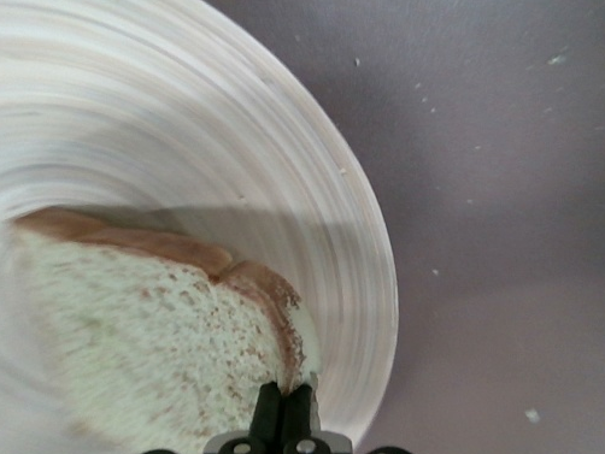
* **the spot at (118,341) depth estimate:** 194 mm
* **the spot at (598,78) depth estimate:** 194 mm
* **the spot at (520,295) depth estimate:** 230 mm
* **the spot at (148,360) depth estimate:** 191 mm
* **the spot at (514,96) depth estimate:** 198 mm
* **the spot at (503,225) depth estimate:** 218 mm
